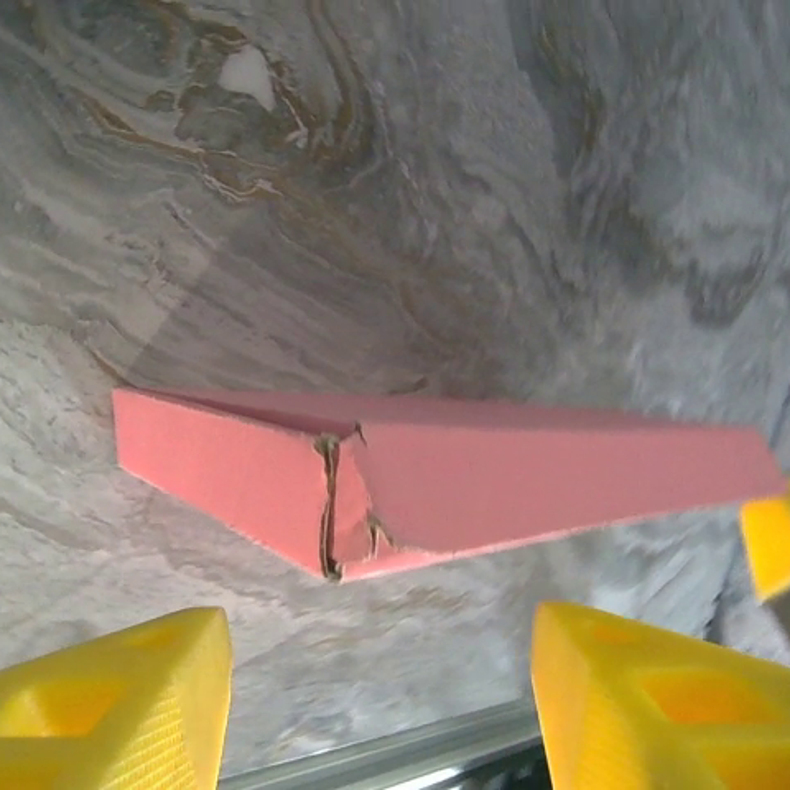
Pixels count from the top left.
### For someone facing the lens head-on, which arm, left or right, could reach the box seen at [525, 478] without crossing their body?
left

### In the picture, is moving to the box seen at [525, 478] from the centre a move away from or towards the left edge?
away from

